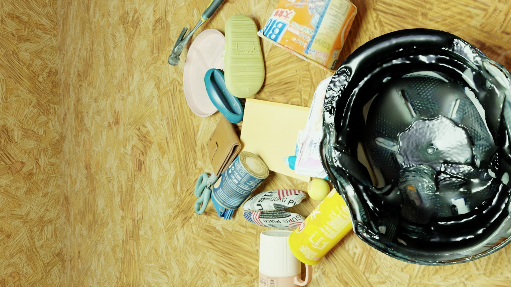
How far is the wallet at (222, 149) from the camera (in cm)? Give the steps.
Edge pixels: (222, 116), (218, 176)
Real size ≈ 14.6 cm
Size in the image = √((222 − 218)² + (176 − 116)²) = 60 px
Focal length ≈ 370 px
Distance from the camera = focal length × real size / size in the image = 370 × 14.6 / 60 = 90.0 cm
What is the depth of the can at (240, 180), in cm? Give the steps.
Edge pixels: (260, 158), (218, 202)
Real size ≈ 13.1 cm
Size in the image = √((260 − 218)² + (202 − 158)²) = 61 px
Distance from the camera = focal length × real size / size in the image = 370 × 13.1 / 61 = 79.5 cm
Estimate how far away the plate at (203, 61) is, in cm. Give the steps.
Edge pixels: (210, 28), (196, 115)
Real size ≈ 23.4 cm
Size in the image = √((210 − 196)² + (115 − 28)²) = 88 px
Distance from the camera = focal length × real size / size in the image = 370 × 23.4 / 88 = 98.4 cm
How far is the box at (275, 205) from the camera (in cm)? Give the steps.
Edge pixels: (243, 216), (303, 216)
Real size ≈ 12.4 cm
Size in the image = 303 − 243 = 60 px
Distance from the camera = focal length × real size / size in the image = 370 × 12.4 / 60 = 76.5 cm
